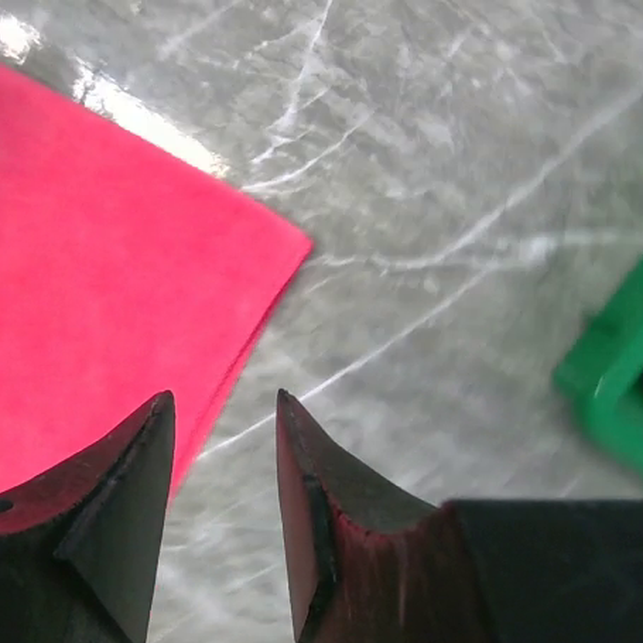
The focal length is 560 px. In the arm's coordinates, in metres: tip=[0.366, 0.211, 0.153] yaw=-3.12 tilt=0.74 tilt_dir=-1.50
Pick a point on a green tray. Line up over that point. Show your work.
Green tray: pixel (601, 370)
Where the gripper would land: (248, 336)
Error right in the image: about 0.150 m
Error up in the image: about -0.007 m
Image right, in the arm's axes = (cos(yaw), sin(yaw)) = (cos(-3.12), sin(-3.12)) = (-1.000, -0.022)
Image up, in the arm's axes = (-sin(yaw), cos(yaw)) = (0.022, -1.000)
Move = error right * image right + error up * image up = 0.150 * (-1.000, -0.022) + (-0.007) * (0.022, -1.000) = (-0.150, 0.004) m
Target = tip + move = (0.366, 0.211) + (-0.150, 0.004) = (0.216, 0.215) m
Distance to move = sqrt((-0.150)^2 + 0.004^2) = 0.150 m
Lined up before moving (within 0.02 m)? 0.150 >= 0.02, so no
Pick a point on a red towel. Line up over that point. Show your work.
Red towel: pixel (3, 269)
Where the gripper would land: (248, 336)
Error right in the image: about -0.125 m
Error up in the image: about 0.036 m
Image right, in the arm's axes = (cos(yaw), sin(yaw)) = (cos(-3.12), sin(-3.12)) = (-1.000, -0.022)
Image up, in the arm's axes = (-sin(yaw), cos(yaw)) = (0.022, -1.000)
Move = error right * image right + error up * image up = -0.125 * (-1.000, -0.022) + 0.036 * (0.022, -1.000) = (0.126, -0.033) m
Target = tip + move = (0.366, 0.211) + (0.126, -0.033) = (0.492, 0.178) m
Distance to move = sqrt(0.126^2 + (-0.033)^2) = 0.130 m
Lined up before moving (within 0.02 m)? 0.130 >= 0.02, so no
